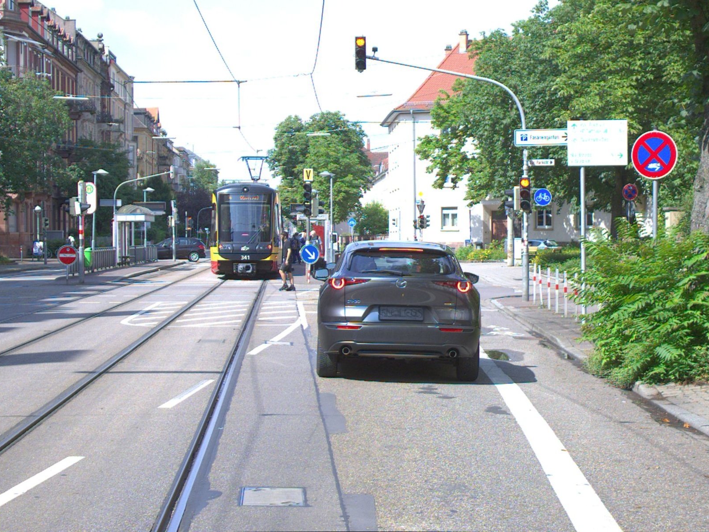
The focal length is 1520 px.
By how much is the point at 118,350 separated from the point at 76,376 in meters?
3.57

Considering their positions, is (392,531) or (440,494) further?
(440,494)

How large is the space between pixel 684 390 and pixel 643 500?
688 cm

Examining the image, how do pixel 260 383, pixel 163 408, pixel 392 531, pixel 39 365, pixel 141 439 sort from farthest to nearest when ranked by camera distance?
1. pixel 39 365
2. pixel 260 383
3. pixel 163 408
4. pixel 141 439
5. pixel 392 531

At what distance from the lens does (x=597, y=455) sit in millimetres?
11375

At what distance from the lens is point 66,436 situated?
1162 cm

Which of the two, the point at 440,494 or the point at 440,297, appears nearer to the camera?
the point at 440,494

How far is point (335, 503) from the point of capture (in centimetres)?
881

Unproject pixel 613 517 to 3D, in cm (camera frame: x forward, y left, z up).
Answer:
(870, -149, -143)

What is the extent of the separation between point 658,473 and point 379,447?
6.92 ft

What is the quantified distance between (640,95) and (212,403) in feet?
105

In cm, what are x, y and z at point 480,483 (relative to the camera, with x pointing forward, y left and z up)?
(978, -81, -139)

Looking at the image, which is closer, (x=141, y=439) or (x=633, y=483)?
(x=633, y=483)

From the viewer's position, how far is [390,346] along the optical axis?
15980 millimetres

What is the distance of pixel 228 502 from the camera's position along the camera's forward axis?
8.76 meters

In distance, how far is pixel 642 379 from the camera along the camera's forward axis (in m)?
16.6

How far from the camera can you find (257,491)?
926cm

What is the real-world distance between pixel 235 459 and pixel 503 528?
2803mm

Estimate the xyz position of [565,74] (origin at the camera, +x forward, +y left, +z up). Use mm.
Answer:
(55423, -7695, 6943)

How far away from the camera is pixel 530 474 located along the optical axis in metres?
10.2

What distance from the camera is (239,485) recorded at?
9368mm

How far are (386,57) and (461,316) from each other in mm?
22214

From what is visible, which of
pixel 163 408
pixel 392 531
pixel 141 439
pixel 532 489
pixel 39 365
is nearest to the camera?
pixel 392 531
